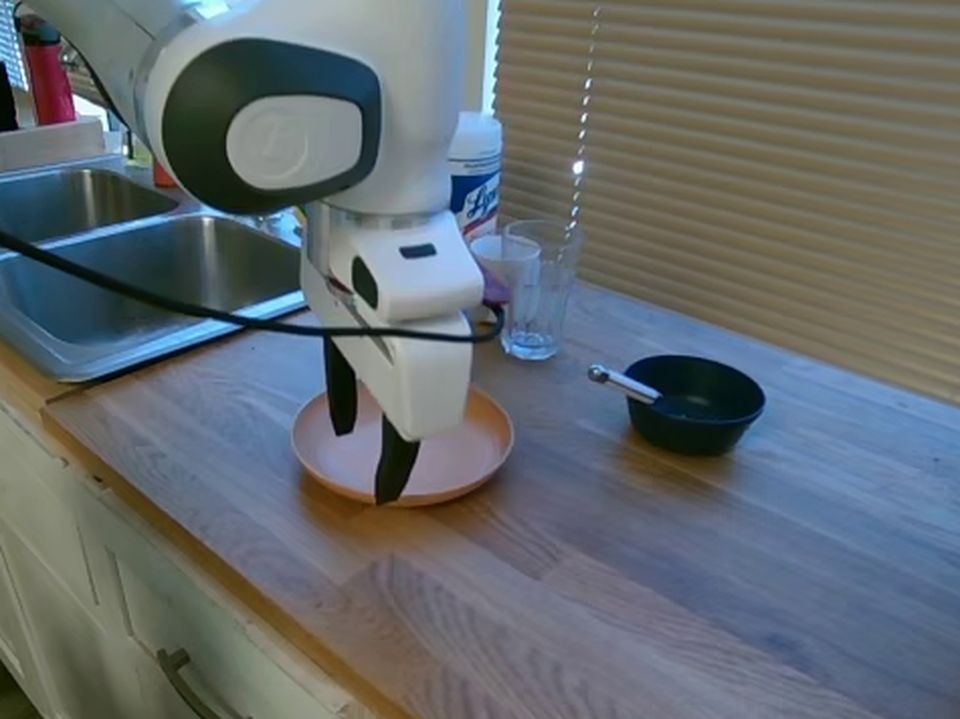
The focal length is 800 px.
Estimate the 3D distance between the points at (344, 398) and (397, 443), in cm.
10.3
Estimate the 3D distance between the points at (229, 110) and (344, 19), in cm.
7.5
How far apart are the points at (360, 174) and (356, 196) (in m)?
0.033
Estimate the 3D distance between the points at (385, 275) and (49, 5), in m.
0.220
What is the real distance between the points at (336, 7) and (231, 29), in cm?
5.3
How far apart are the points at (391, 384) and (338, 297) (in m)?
0.091
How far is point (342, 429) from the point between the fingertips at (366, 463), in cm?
4.1
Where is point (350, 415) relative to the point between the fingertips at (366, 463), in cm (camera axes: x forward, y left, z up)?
1.9, 1.3, 3.7
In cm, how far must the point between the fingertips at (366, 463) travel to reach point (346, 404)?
4.9
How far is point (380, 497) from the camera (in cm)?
56.6
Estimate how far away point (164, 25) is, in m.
0.392
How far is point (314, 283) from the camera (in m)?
0.582
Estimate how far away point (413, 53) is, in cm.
40.0
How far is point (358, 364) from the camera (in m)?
0.528
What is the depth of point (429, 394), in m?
0.459
